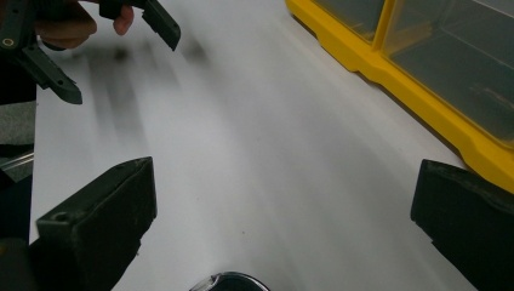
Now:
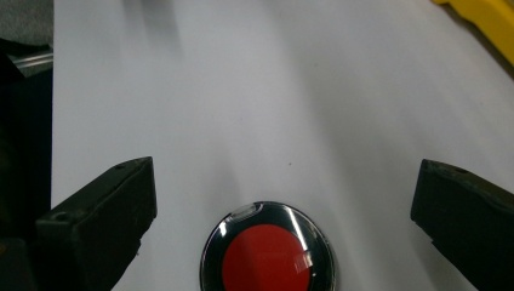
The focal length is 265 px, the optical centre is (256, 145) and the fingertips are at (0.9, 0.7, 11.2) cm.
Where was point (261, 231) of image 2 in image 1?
out of view
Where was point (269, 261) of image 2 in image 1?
out of view
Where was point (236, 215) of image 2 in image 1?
[197, 290]
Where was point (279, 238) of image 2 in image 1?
out of view
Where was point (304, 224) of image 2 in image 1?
[258, 290]
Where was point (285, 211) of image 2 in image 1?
[240, 280]
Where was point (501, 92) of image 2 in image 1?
[415, 137]
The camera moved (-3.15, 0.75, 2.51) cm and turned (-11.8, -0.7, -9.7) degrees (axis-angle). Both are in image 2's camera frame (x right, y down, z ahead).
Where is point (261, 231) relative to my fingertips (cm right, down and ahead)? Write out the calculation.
In image 1: out of view, so can't triangulate
Depth ≈ 12.5 cm
Right of the camera = (x - centre x) * depth / focal length = (261 - 256) * 12.5 / 265 = 0.2 cm
Down from the camera = (y - centre y) * depth / focal length = (231 - 145) * 12.5 / 265 = 4.1 cm
From the fingertips = (right, down, depth) - fingertips = (0.2, 4.1, 12.5) - (0.9, 0.7, 11.2) = (-0.7, 3.4, 1.3) cm
If I closed now, would that point be between the fingertips? no
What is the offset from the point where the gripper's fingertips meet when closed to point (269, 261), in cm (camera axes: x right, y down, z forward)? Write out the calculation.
In image 1: out of view, so can't triangulate
Depth ≈ 12.0 cm
Right of the camera = (x - centre x) * depth / focal length = (269 - 256) * 12.0 / 265 = 0.6 cm
Down from the camera = (y - centre y) * depth / focal length = (261 - 145) * 12.0 / 265 = 5.3 cm
From the fingertips = (right, down, depth) - fingertips = (0.6, 5.3, 12.0) - (0.9, 0.7, 11.2) = (-0.3, 4.6, 0.8) cm
If I closed now, would that point be between the fingertips? no
